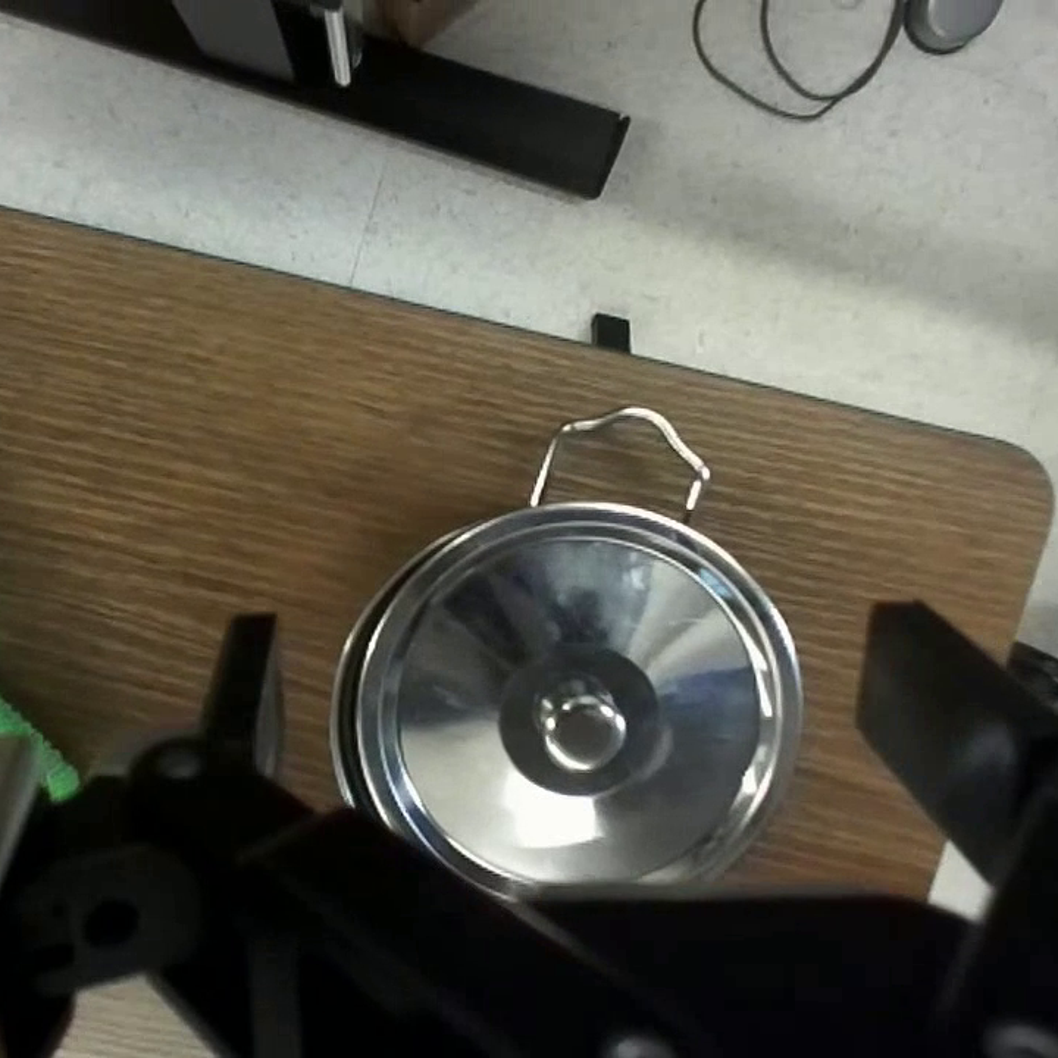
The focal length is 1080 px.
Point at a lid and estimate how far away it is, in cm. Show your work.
Position in the image: (575, 688)
Endpoints: (399, 582), (759, 822)
Size in pixels = √((759 − 399)² + (822 − 582)²) = 433 px
Real size ≈ 10.7 cm
Depth = focal length × real size ÷ size in pixels = 1080 × 10.7 ÷ 433 = 26.7 cm
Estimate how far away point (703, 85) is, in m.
0.928
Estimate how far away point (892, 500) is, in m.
0.266
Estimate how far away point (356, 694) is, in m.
0.268
